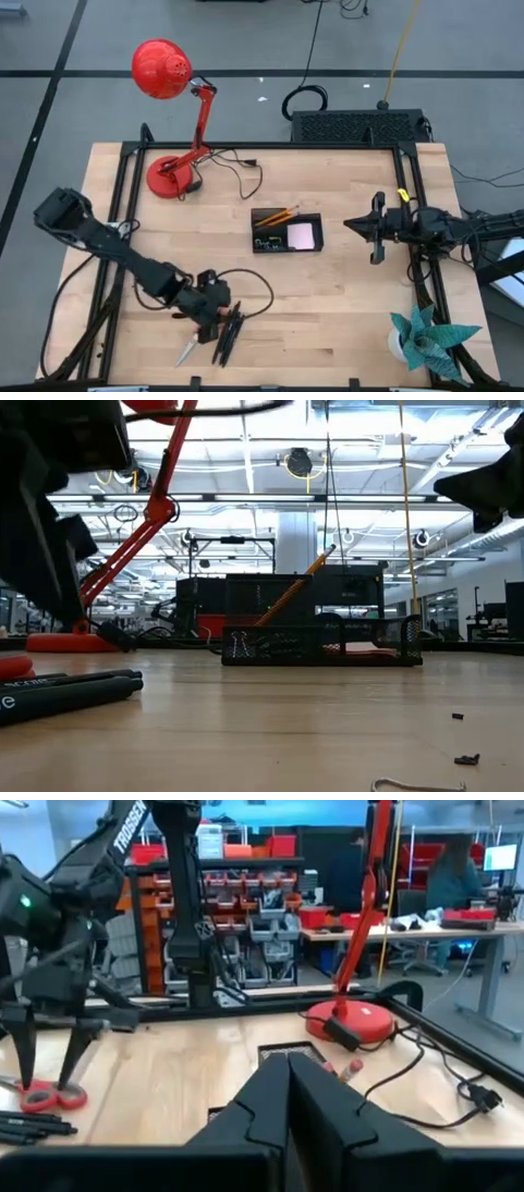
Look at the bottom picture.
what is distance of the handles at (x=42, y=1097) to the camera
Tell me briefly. 453 mm.
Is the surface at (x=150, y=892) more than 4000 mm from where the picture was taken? No
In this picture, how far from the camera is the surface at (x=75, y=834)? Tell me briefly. It's roughly 4530 mm from the lens.
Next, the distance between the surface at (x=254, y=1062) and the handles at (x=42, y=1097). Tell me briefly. Just about 282 mm.
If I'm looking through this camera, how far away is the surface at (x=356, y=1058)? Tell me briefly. Estimated at 581 mm.
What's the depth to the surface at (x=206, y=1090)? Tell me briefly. Roughly 493 mm.
